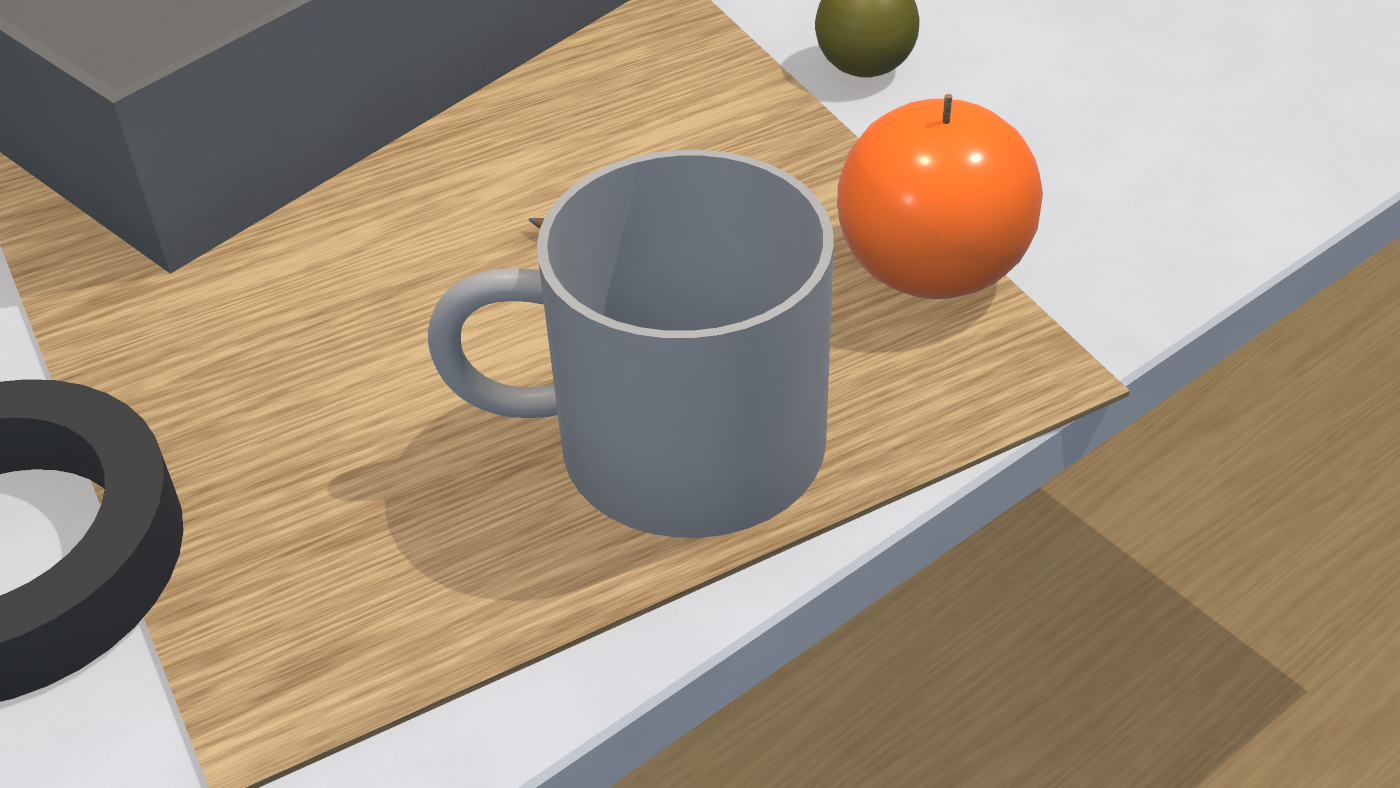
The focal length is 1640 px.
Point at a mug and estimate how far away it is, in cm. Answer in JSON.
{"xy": [663, 393], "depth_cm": 46.1}
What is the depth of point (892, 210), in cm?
54.0
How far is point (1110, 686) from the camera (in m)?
1.381
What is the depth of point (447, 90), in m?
0.667
